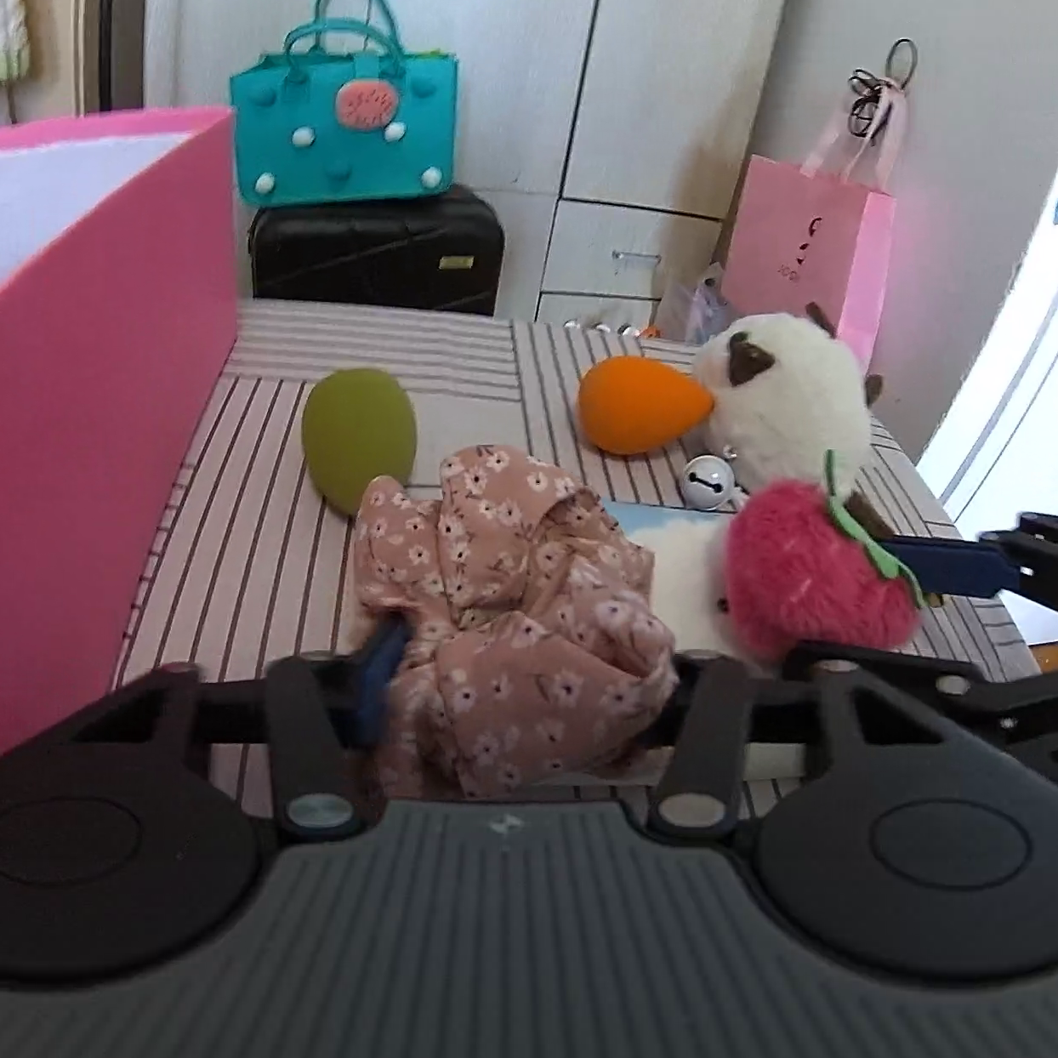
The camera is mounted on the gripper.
Can you tell whether the orange plush at pixel 637,406 is broader than 2.6 centimeters? (Y/N) Y.
Who is nearer to the camera, the pink bag at pixel 812,236 or the floral cloth at pixel 538,659? The floral cloth.
Could you estimate how far the black suitcase is from the camera? About 78.9 centimeters.
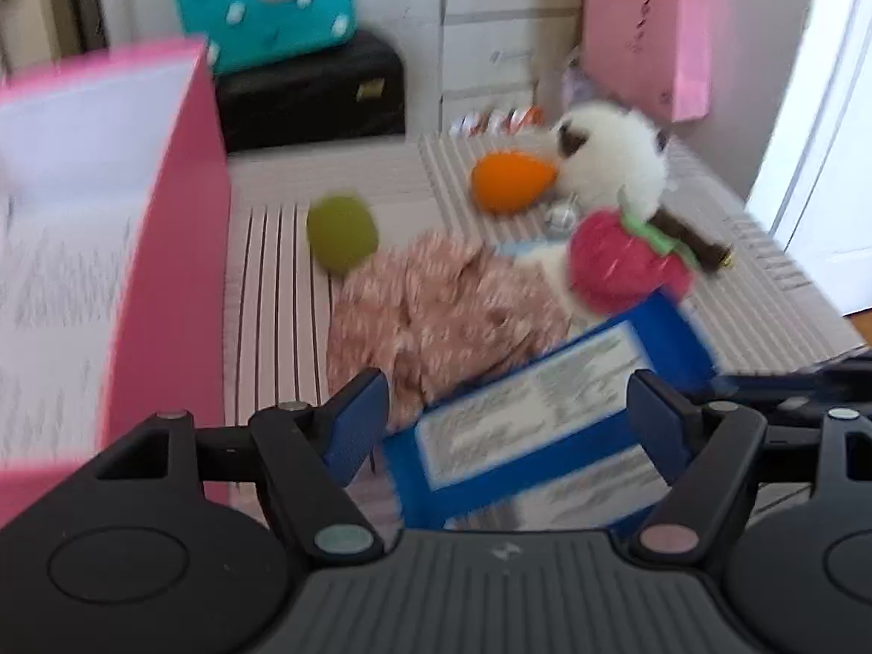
Can you tell whether the orange ball at pixel 509,182 is broader than 9 centimeters? (Y/N) N.
Who is nearer to the camera, the orange ball at pixel 509,182 or the olive-green ball at pixel 341,230? The olive-green ball.
Could you estimate how far the pink box at pixel 69,199 is from the camera? About 29.5 centimeters.
